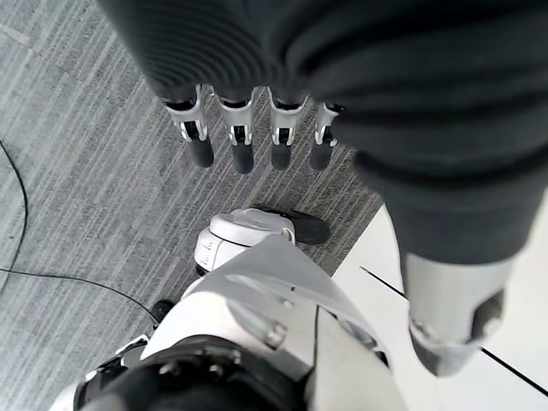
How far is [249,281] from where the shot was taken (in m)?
0.13

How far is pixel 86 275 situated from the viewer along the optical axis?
2.189 feet

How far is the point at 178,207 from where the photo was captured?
650 mm

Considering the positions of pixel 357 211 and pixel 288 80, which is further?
pixel 357 211

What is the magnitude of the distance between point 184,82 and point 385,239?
0.47 meters

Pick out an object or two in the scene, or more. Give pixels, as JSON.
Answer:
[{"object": "grey striped floor", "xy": [77, 172]}, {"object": "white panel", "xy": [524, 312]}]

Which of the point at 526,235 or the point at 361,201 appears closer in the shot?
the point at 526,235

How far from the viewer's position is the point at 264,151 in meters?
0.64

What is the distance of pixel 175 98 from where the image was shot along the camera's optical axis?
105mm

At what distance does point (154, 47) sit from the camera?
7.2 cm

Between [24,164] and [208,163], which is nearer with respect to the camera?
[208,163]

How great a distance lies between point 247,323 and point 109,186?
69.2 centimetres

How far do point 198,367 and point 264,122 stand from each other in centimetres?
62.1

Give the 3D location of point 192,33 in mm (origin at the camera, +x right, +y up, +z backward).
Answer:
(-22, 46, -65)

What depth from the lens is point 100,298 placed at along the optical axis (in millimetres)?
669

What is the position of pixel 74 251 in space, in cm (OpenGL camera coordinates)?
(-51.0, -7.5, -66.4)

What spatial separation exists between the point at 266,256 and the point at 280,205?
0.46 metres

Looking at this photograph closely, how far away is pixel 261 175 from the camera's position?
64.2cm
